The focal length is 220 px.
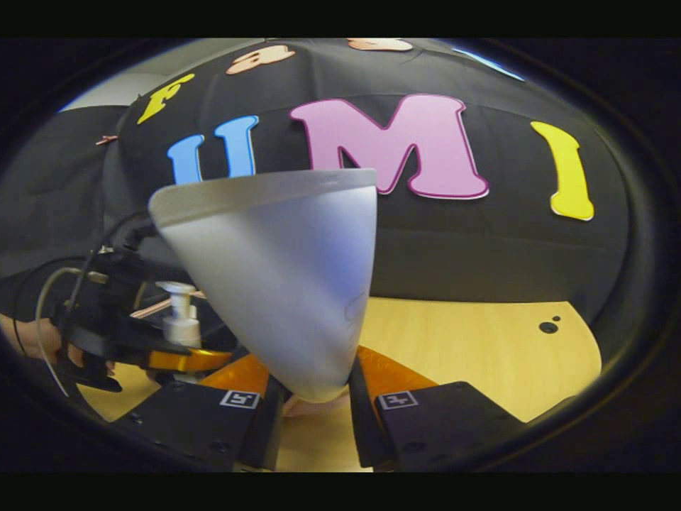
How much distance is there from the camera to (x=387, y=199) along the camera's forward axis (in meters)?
0.375

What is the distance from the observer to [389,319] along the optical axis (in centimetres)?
43.2

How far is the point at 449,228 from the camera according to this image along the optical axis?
0.369 m

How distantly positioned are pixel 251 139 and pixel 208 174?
0.583 ft

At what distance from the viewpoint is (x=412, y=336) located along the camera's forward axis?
1.195 feet

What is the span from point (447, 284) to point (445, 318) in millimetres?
84

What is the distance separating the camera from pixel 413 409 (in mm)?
54

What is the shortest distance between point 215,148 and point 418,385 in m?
0.622

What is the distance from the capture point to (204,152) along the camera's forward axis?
0.423 metres

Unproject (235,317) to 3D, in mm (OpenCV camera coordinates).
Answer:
(-31, 21, 56)

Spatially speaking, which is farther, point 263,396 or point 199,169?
point 199,169

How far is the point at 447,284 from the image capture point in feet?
1.431

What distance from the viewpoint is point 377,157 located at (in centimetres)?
33.7

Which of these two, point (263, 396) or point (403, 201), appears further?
point (403, 201)

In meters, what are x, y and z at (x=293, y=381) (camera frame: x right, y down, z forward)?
(-0.020, 0.066, 0.082)

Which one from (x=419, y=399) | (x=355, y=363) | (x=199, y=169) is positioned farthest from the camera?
(x=199, y=169)

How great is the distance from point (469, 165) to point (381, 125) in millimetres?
174
